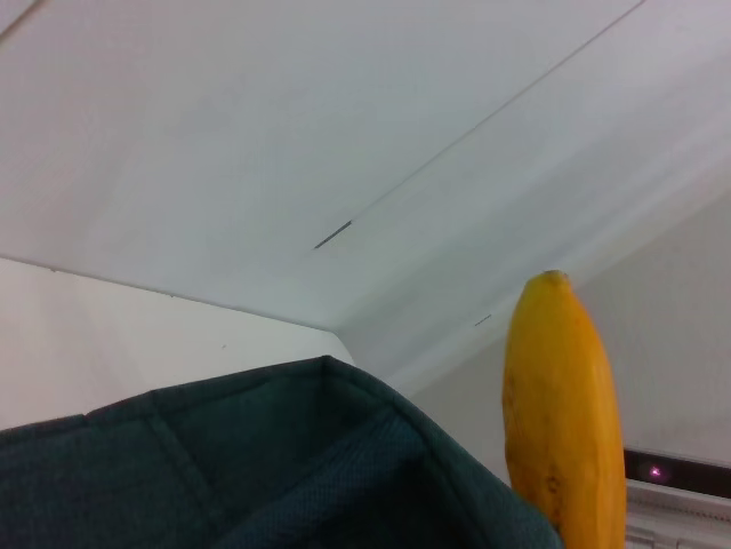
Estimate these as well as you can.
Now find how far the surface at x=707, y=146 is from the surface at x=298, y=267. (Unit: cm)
Roughly 70 cm
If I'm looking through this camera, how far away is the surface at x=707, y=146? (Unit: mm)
Roughly 1027 mm
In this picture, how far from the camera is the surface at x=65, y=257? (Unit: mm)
Roughly 456 mm
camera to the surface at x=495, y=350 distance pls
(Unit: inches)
Roughly 59 in
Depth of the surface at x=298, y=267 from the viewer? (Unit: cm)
Roughly 66 cm
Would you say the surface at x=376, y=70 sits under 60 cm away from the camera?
Yes
